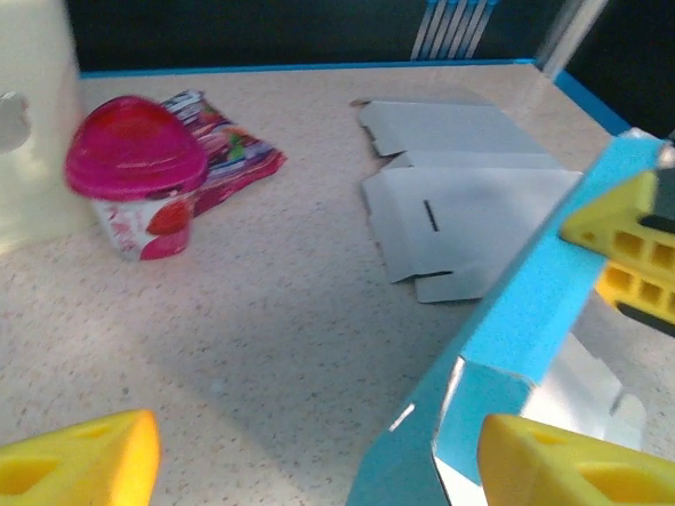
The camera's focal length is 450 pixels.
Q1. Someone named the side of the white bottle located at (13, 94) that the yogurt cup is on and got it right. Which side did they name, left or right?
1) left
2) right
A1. 2

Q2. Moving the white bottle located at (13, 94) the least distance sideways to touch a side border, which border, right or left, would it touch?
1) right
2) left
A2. 2

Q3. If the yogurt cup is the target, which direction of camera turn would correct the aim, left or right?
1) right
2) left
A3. 2

